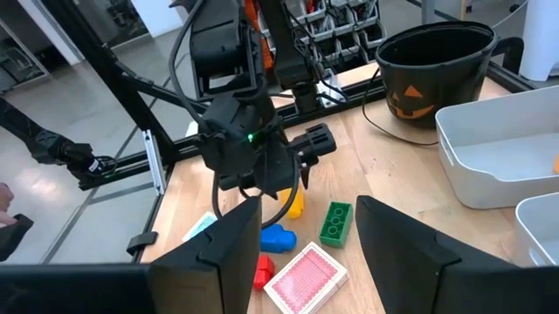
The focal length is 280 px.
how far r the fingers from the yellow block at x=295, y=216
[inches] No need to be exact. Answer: 14in
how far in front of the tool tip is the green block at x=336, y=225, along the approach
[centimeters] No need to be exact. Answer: 25cm
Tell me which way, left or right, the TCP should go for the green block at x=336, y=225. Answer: Right
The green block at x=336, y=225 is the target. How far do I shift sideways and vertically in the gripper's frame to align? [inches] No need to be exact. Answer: 3in right; 7in down
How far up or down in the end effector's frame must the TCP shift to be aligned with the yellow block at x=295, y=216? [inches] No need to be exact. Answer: 7in down
